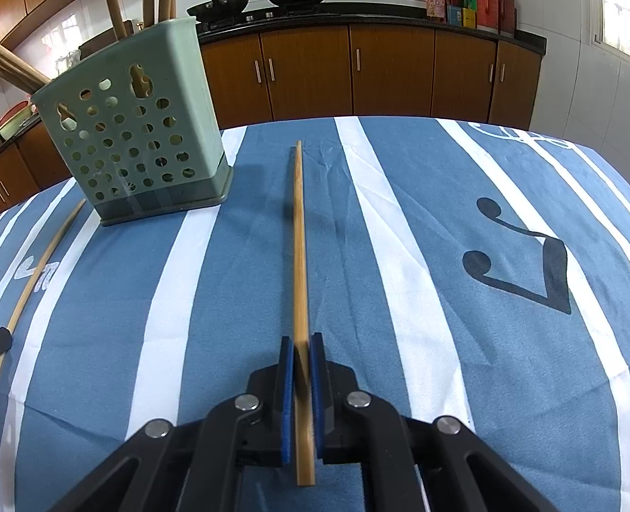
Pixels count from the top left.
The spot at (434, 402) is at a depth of 105 millimeters.
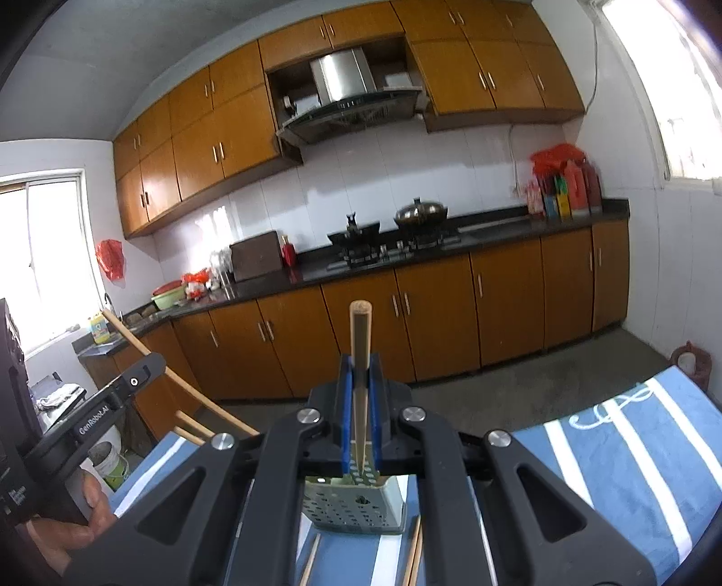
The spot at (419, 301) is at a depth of 1351 millimeters.
